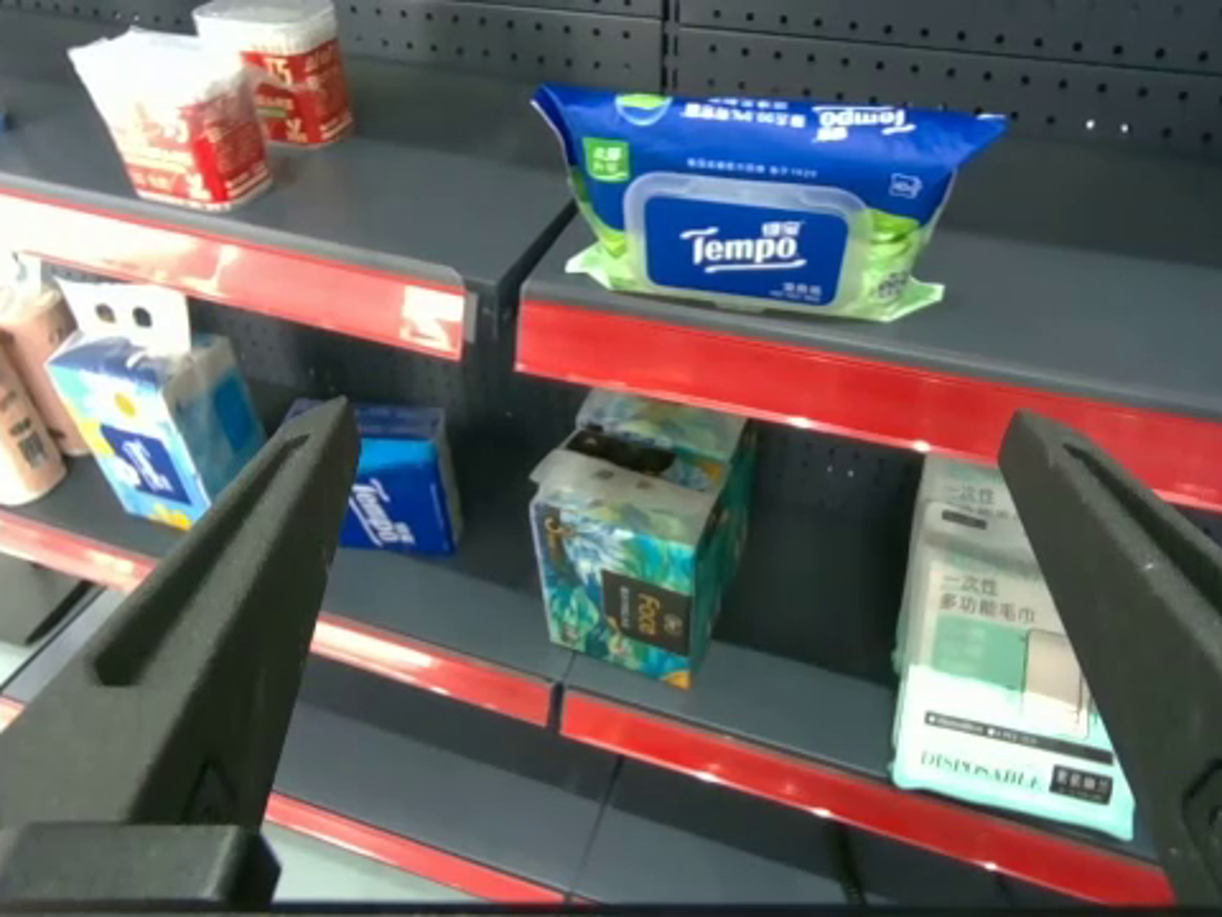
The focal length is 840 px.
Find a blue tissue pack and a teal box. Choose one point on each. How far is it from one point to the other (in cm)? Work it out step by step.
Blue tissue pack: pixel (406, 497), depth ≈ 72.2 cm
Teal box: pixel (161, 411), depth ≈ 68.6 cm
Difference in the image plane ≈ 20.7 cm
Depth difference = 72.2 - 68.6 = 3.6 cm
Total distance = √(difference in the image plane² + depth difference²) = √(20.7² + 3.6²) = 21.0 cm
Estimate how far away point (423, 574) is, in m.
0.760
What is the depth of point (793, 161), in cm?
35.3
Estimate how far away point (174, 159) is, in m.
0.473
